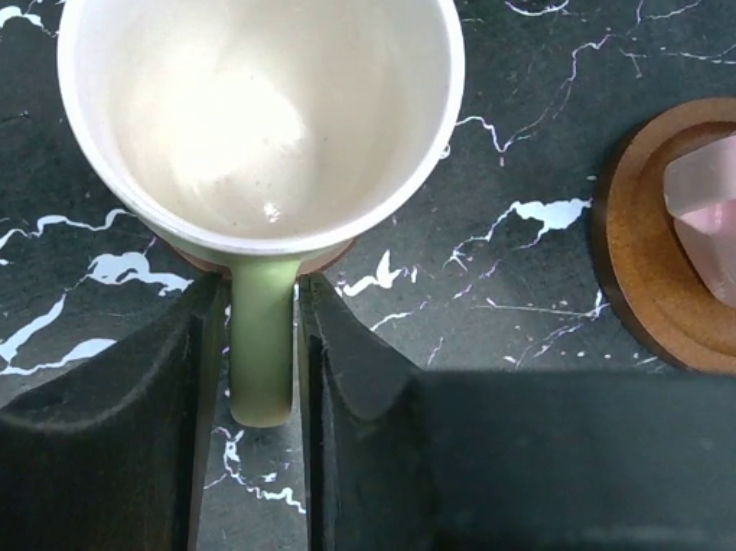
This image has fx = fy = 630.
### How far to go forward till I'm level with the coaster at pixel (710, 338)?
Around 1 inch to go.

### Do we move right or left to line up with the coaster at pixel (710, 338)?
I'm going with right.

